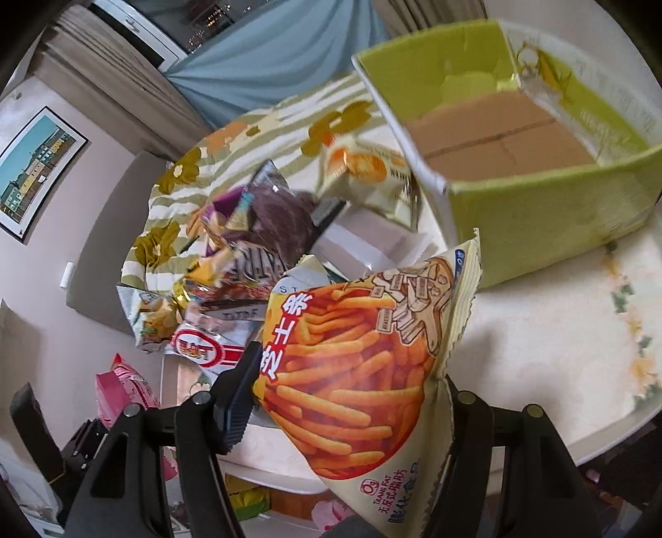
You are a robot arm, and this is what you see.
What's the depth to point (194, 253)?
0.828 meters.
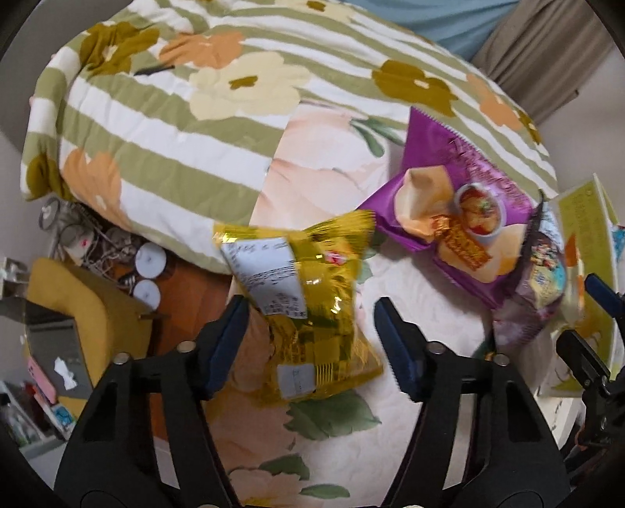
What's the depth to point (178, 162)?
0.368 meters.
